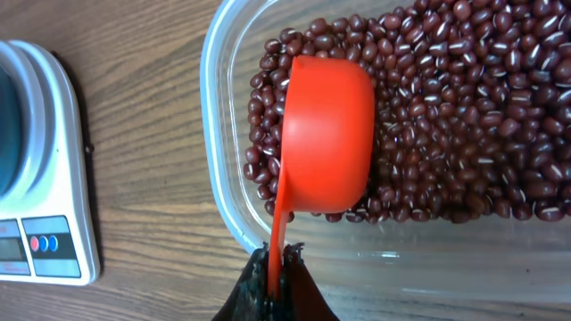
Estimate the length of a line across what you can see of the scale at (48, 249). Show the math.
Actual size ≈ 20.2 cm
Edge pixels: (49, 53), (49, 283)
Apparent size = 283 − 53 = 230 px
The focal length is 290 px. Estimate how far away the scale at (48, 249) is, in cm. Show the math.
Depth = focal length × actual size ÷ apparent size = 290 × 20.2 ÷ 230 = 25.5 cm
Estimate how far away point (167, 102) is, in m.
0.217
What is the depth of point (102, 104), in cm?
24.6
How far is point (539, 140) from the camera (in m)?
0.104
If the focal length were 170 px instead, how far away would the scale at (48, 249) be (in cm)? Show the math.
Depth = focal length × actual size ÷ apparent size = 170 × 20.2 ÷ 230 = 14.9 cm
